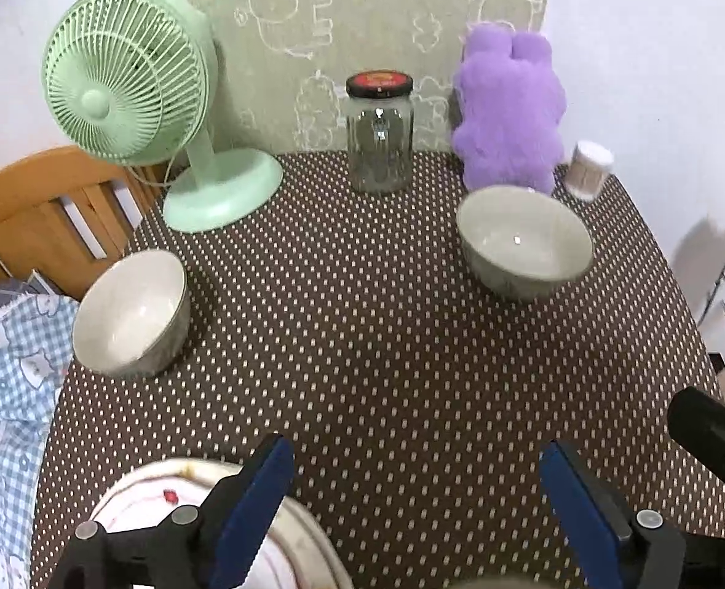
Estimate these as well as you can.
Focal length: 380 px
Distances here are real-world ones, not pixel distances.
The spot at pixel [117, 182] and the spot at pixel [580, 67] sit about 74.5 centimeters from each other.
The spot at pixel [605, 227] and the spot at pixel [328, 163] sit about 37.4 centimeters from each other.
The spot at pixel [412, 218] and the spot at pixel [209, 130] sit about 34.6 centimeters from each other.
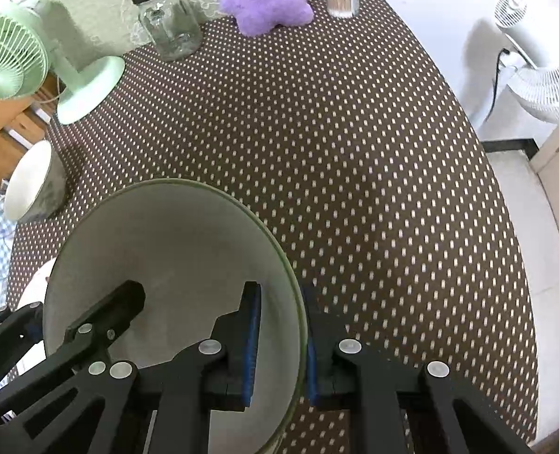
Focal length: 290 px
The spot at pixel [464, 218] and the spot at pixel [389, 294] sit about 10.5 centimeters from each other.
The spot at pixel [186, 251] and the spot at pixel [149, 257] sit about 2.2 centimeters from each other.
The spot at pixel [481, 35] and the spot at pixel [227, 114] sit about 65.6 centimeters from each other.
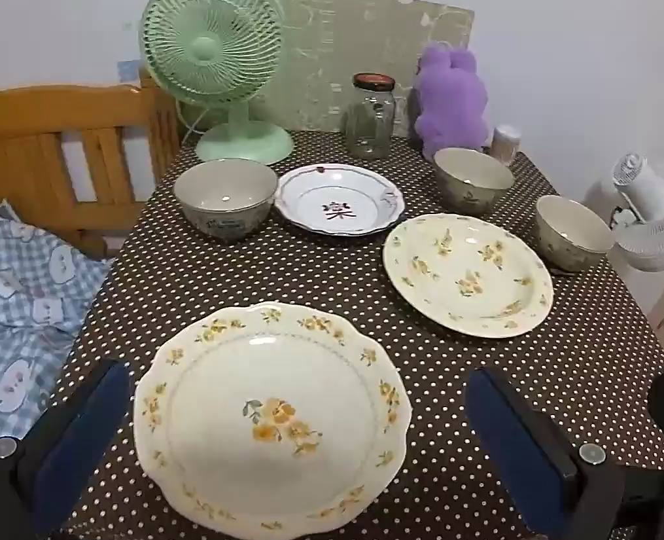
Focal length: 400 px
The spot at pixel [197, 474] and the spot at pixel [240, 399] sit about 7.6 centimeters from each other.
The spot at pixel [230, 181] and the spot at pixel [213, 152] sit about 16.8 centimeters from each other.
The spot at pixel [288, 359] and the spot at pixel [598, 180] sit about 94.4 centimeters from each other.
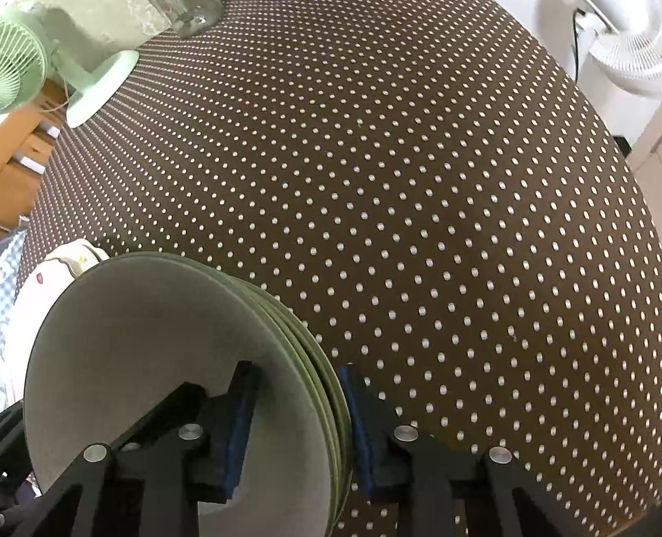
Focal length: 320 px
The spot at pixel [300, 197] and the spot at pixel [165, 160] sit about 14.8 centimeters from each other.
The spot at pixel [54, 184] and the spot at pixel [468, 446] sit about 55.2 centimeters from each other.
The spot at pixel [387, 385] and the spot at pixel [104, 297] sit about 13.8 centimeters from each other.
